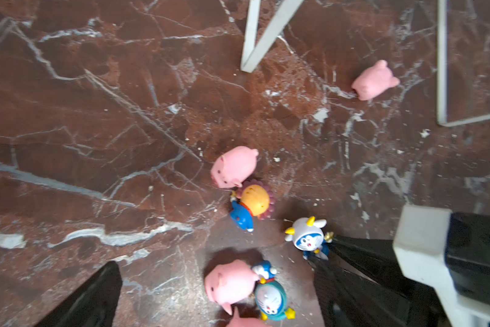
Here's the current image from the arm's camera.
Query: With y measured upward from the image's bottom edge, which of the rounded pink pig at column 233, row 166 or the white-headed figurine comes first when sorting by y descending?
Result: the rounded pink pig
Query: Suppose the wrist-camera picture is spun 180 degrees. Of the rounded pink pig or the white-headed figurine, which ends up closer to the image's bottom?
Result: the rounded pink pig
